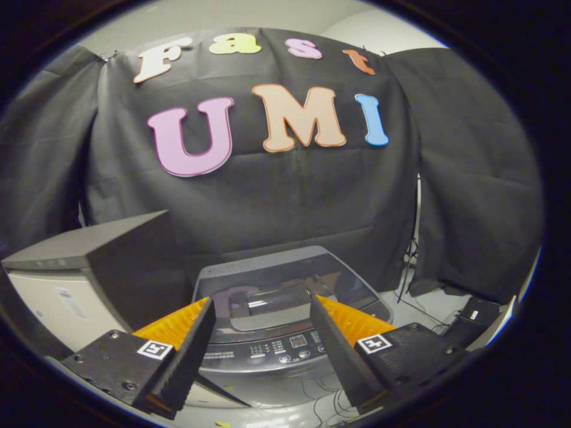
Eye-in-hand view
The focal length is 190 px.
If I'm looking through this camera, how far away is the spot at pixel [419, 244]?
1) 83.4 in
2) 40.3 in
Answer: 2)
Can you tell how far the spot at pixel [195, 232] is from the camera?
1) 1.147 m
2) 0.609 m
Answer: 2)
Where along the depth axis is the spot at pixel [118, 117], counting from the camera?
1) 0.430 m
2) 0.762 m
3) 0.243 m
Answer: 1)
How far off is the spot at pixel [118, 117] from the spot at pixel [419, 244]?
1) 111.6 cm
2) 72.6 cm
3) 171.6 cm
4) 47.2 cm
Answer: 3)
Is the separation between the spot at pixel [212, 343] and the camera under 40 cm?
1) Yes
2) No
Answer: 1)
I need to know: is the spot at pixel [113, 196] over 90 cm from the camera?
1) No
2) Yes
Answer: 1)
